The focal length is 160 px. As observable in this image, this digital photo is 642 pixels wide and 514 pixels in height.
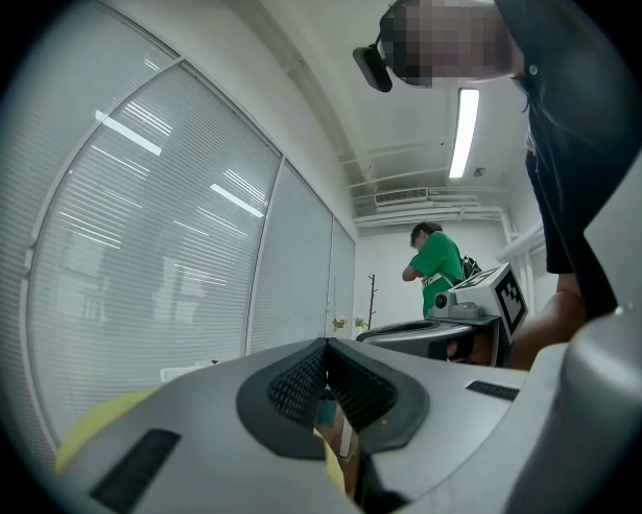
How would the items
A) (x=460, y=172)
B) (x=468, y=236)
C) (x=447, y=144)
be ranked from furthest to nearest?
(x=468, y=236), (x=447, y=144), (x=460, y=172)

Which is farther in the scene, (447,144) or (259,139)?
(447,144)

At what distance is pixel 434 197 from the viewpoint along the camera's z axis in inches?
86.40

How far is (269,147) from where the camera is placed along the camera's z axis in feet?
3.551

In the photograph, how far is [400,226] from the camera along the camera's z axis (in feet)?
9.424

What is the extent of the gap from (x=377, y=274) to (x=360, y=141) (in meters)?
2.145

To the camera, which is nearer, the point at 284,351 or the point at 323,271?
the point at 284,351

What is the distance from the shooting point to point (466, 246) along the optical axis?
85.24 inches

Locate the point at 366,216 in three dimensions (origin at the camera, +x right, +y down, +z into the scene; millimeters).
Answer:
(826, -731, 2734)

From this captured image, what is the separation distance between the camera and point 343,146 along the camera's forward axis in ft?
6.969

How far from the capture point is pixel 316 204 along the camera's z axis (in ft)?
5.500

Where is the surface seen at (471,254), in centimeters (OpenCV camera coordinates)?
(260.8, -6.1, 210.1)

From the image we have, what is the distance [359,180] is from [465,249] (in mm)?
2266

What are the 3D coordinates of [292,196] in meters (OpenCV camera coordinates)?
(-0.246, -0.523, 1.316)

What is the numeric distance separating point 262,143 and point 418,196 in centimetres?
220.6

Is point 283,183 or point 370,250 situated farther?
point 370,250

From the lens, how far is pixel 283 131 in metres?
1.199

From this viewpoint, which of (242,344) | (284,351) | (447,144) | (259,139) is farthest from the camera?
(447,144)

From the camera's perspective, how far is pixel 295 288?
4.253 feet

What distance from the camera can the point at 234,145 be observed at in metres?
0.817

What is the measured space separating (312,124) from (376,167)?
1.243 metres

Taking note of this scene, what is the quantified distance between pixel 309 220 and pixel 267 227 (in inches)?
22.30

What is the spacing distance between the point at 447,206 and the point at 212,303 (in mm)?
3140
